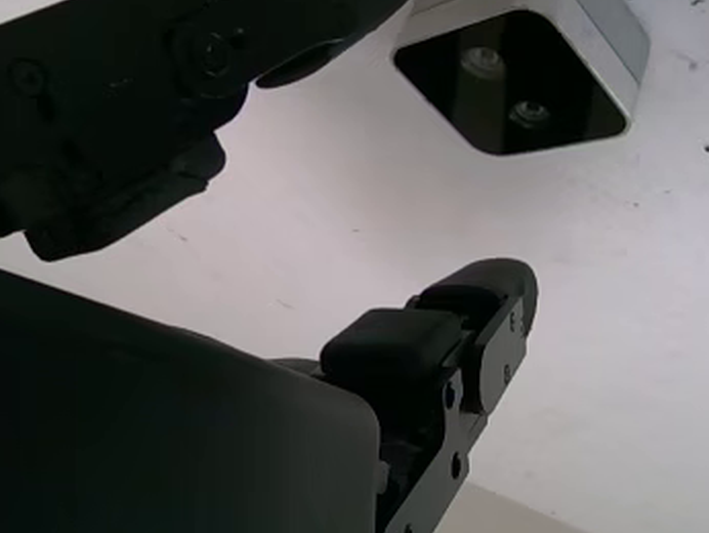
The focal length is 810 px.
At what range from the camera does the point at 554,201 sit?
242 millimetres

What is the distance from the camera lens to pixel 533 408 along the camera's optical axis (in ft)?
1.300

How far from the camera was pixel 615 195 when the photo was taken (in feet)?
0.749

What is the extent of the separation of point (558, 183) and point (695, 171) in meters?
0.038

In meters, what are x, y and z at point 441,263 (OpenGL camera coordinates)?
(0.032, 0.002, -0.303)

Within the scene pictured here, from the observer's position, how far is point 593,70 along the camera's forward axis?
0.159 m

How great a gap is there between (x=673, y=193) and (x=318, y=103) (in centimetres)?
10.4

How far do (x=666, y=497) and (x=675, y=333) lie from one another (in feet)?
0.587

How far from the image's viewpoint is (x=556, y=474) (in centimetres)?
46.6

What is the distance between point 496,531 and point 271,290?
0.260 m

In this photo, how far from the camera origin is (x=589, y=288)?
278 millimetres

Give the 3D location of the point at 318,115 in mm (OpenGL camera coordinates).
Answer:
(-11, 47, -249)

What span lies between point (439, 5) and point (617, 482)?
337 mm

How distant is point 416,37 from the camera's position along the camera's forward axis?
16.9cm

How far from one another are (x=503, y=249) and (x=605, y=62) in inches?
4.75

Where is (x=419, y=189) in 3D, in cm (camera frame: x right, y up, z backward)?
(2.1, 2.5, -26.5)

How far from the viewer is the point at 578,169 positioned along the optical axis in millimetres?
224

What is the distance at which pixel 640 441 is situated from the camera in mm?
379
